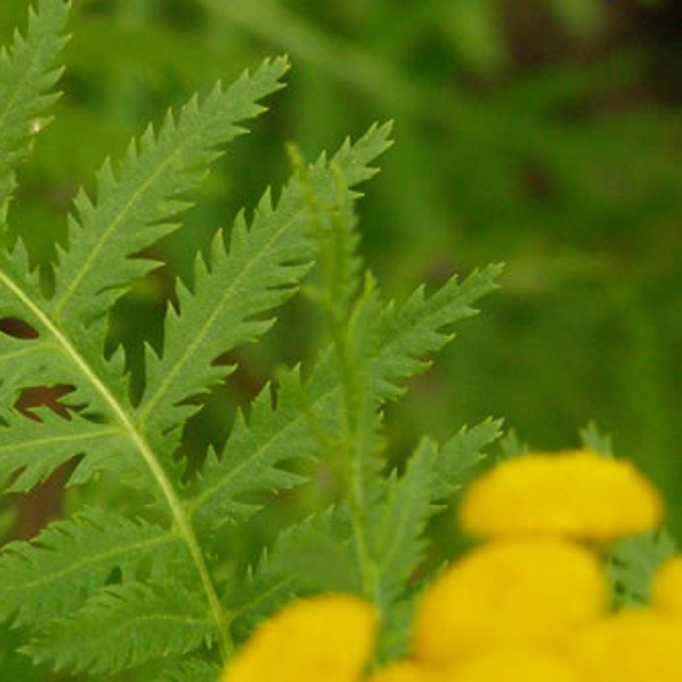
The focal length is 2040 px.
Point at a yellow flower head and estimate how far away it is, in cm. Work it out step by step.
Position in the image: (562, 497)
Edge pixels: (463, 501), (658, 497)
Size in pixels = √((658 − 463)² + (501 − 497)²) = 195 px
Real size ≈ 1.0 cm
Depth = focal length × real size ÷ size in pixels = 2040 × 1.0 ÷ 195 = 10.5 cm
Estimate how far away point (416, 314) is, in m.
0.124
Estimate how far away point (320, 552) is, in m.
0.112
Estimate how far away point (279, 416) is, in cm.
12.7
